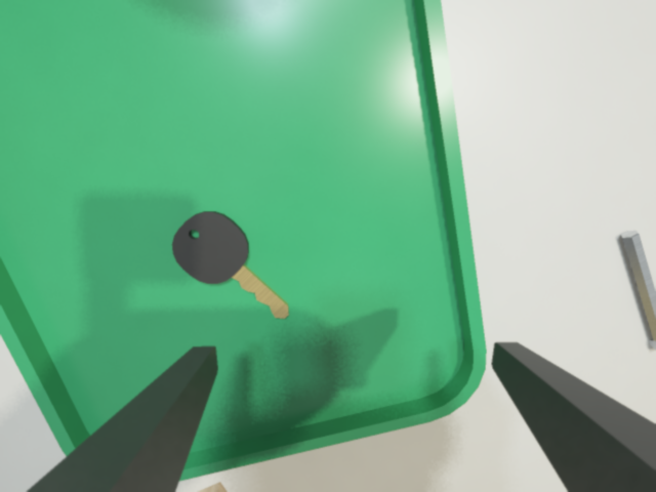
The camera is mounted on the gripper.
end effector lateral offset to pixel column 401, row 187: Right 1 inch.
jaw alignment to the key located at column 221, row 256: Left 2 inches and up 1 inch.
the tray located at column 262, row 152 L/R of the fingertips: Left.
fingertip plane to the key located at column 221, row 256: 2 inches.
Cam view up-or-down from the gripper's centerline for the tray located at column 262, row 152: Up.
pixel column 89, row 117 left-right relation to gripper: Left.
